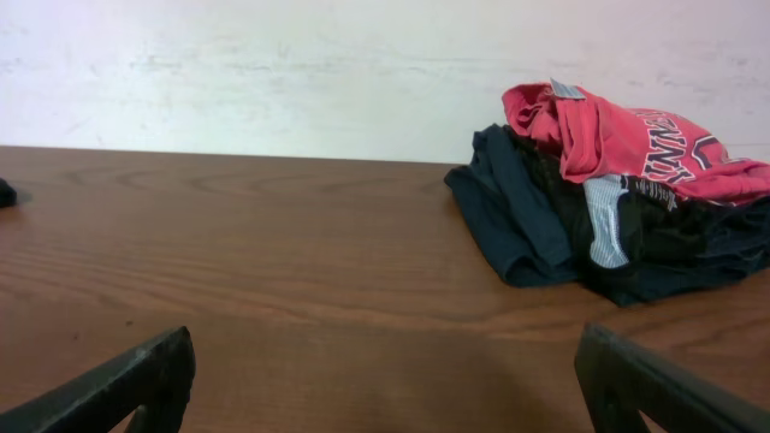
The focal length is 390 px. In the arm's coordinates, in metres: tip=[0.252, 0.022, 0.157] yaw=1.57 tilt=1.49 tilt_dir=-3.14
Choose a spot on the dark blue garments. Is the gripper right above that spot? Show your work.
Dark blue garments: pixel (517, 217)
Spot straight below the gripper: below the image
Gap right in the image ≈ 0.130 m
Gap up in the image ≈ 0.271 m
Image right, in the arm's axes = (cos(yaw), sin(yaw)) = (cos(1.57), sin(1.57)) = (0.001, 1.000)
Image up, in the arm's axes = (-sin(yaw), cos(yaw)) = (-1.000, 0.001)
Move = gap right · image right + gap up · image up = 0.130 · (0.001, 1.000) + 0.271 · (-1.000, 0.001) = (-0.271, 0.130) m
New position = tip + move = (0.252, 0.022) + (-0.271, 0.130) = (-0.019, 0.152) m
Length of the move = √((-0.271)² + 0.130²) = 0.301 m
Lined up (within 0.02 m)? 0.301 ≥ 0.02, so no
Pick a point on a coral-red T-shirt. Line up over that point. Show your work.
Coral-red T-shirt: pixel (626, 137)
Spot straight below the gripper: below the image
Gap right in the image ≈ 0.242 m
Gap up in the image ≈ 0.313 m
Image right, in the arm's axes = (cos(yaw), sin(yaw)) = (cos(1.57), sin(1.57)) = (0.001, 1.000)
Image up, in the arm's axes = (-sin(yaw), cos(yaw)) = (-1.000, 0.001)
Move = gap right · image right + gap up · image up = 0.242 · (0.001, 1.000) + 0.313 · (-1.000, 0.001) = (-0.313, 0.242) m
New position = tip + move = (0.252, 0.022) + (-0.313, 0.242) = (-0.061, 0.264) m
Length of the move = √((-0.313)² + 0.242²) = 0.396 m
Already lined up (within 0.02 m)? 0.396 ≥ 0.02, so no
